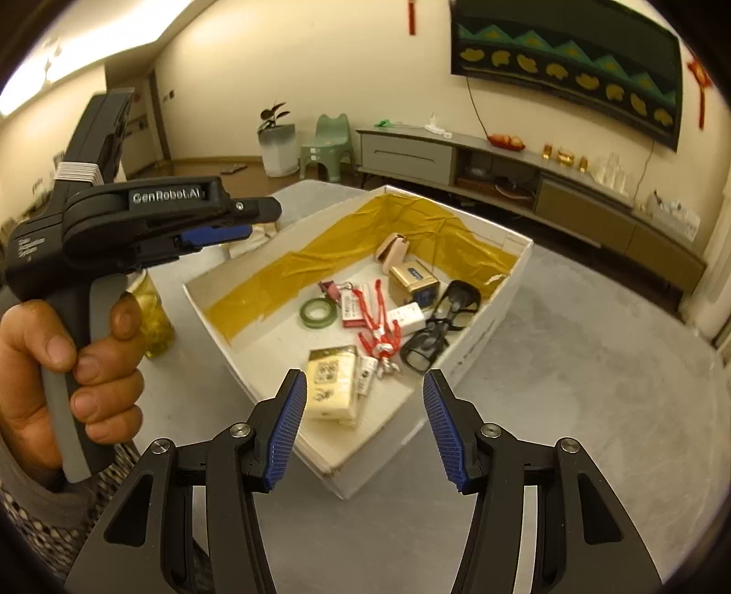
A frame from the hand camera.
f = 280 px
Tell me the distance from the viewpoint to the QR code at column 327, row 371. (Unit: cm) Roughly is fine. Return JSON.

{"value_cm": 27}

Which one's further back, the beige case at column 393, row 249 or the small gold box at column 414, row 281? Return JSON.

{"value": "beige case"}

does the camera sit more than 50 centimeters from the gold-tinted jar at column 156, row 315
Return JSON.

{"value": false}

Compute the depth of the green tape roll at column 318, row 314 in camera coordinates. (Unit: cm) Roughly is fine. Return JSON.

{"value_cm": 36}

The green stool at column 327, row 146 or point column 315, row 248, which one's closer? Return JSON.

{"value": "point column 315, row 248"}

how far is point column 315, row 248 from the gold-tinted jar at column 156, row 315 in real life
(Unit: cm) Roughly is fine. Return JSON.

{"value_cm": 24}

Give me the range from the camera to point column 299, row 419. (Unit: cm) Roughly is fine. Return JSON.

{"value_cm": 10}

Straight-line distance, the QR code at column 327, row 371 to the green tape roll at column 318, row 314 in cm? Roughly is fine. Return JSON.

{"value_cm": 11}

